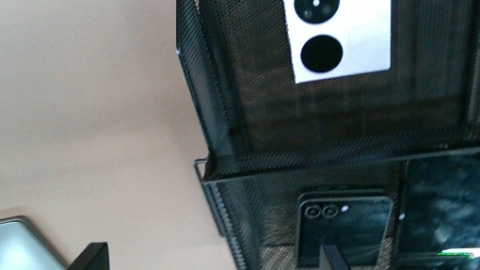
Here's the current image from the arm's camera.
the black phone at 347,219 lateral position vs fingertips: right 4 inches
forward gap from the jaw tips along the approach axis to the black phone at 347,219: 5 inches
